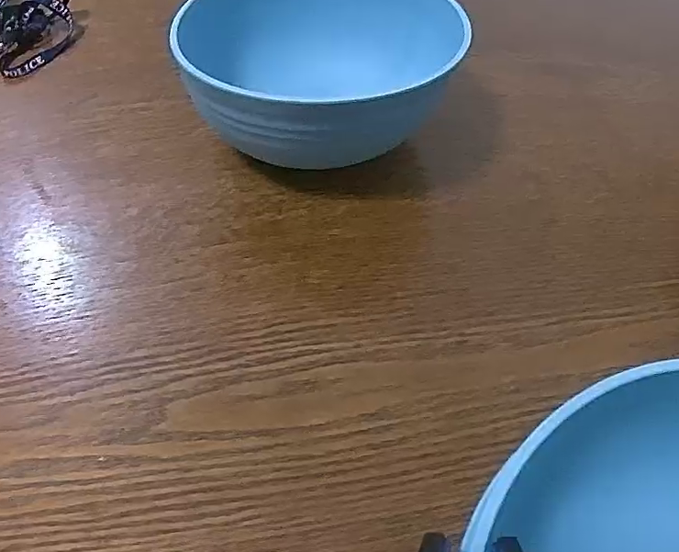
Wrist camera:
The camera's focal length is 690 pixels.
* **farther from viewpoint the tabletop located at column 202, row 341 vs pixel column 270, row 62:** pixel column 270, row 62
* **farther from viewpoint pixel column 80, row 426 vs pixel column 18, row 293:** pixel column 18, row 293
* **farther from viewpoint pixel column 596, row 298 vs pixel column 179, row 471:** pixel column 596, row 298
* **farther from viewpoint pixel column 560, row 205 vs pixel column 196, row 400:** pixel column 560, row 205
